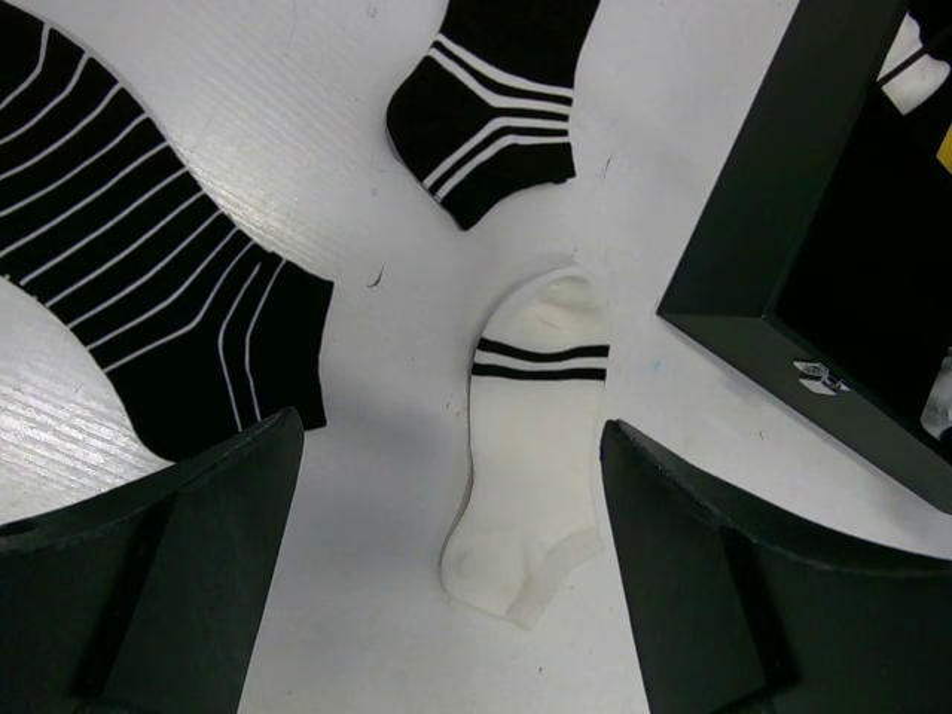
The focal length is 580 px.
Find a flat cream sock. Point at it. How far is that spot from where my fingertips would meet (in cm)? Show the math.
Where the fingertips would meet: pixel (450, 430), depth ≈ 14.9 cm
Flat cream sock: pixel (536, 446), depth ≈ 31.6 cm
Ahead = object depth - fingertip depth = 31.6 - 14.9 = 16.7 cm
Right of the fingertips ≈ 4.0 cm
Down from the fingertips ≈ 2.9 cm
Distance = √(ahead² + right² + down²) = √(16.7² + 4.0² + 2.9²) = 17.4 cm
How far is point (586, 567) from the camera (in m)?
0.343
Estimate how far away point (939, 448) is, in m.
0.338
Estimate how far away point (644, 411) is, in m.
0.347
